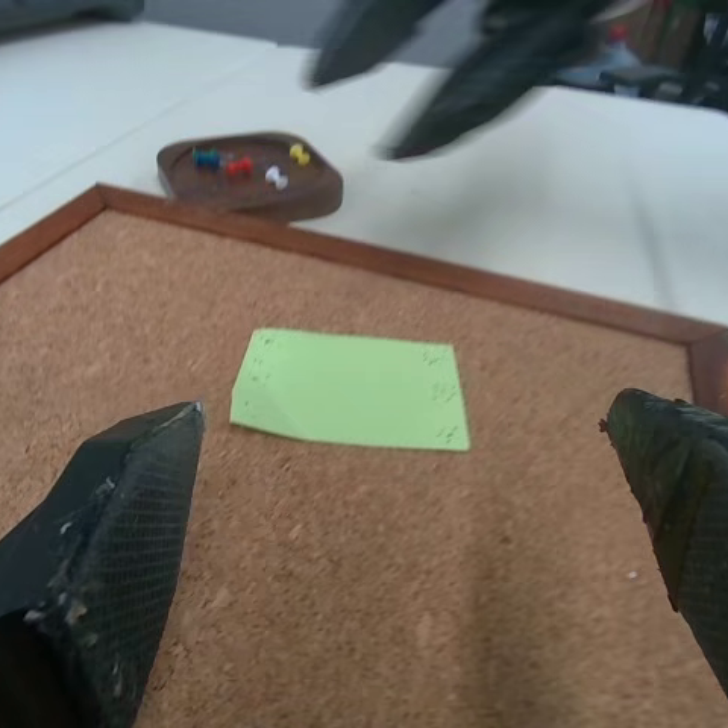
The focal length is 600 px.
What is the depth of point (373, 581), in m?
0.150
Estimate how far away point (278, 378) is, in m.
0.202
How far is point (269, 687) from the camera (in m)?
0.129
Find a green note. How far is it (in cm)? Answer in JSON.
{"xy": [323, 387], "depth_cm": 20.1}
